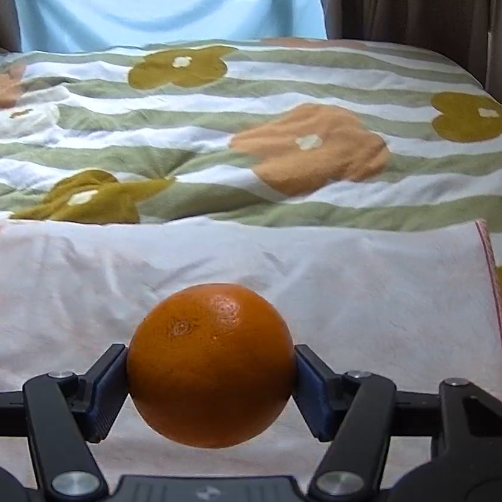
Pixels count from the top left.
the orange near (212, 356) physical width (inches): 1.9
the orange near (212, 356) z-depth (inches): 4.5
